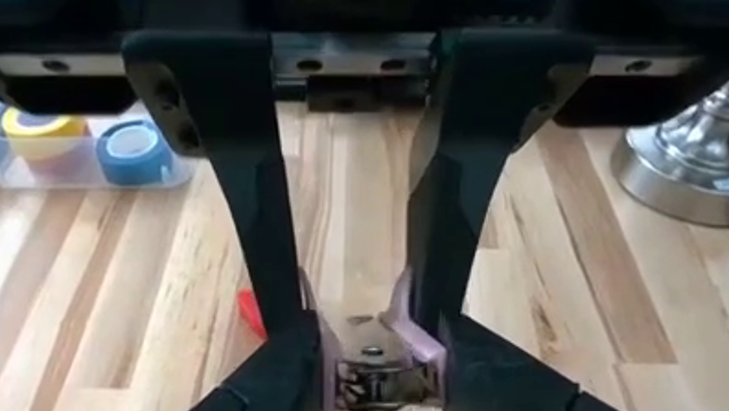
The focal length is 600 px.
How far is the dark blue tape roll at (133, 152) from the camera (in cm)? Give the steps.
True size ≈ 5.8 cm
Edges: (134, 120), (134, 185)
Size in pixels = 185 - 120 = 65 px
Distance = focal length * true size / size in pixels = 600 * 5.8 / 65 = 53.5 cm
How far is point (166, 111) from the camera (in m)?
0.134
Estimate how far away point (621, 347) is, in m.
0.400
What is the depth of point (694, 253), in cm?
45.9
